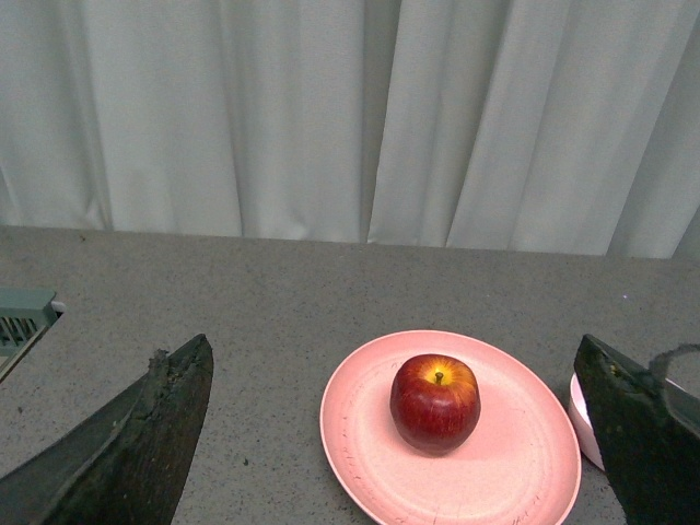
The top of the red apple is 3.2 inches above the table.
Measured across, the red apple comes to 3.0 inches.
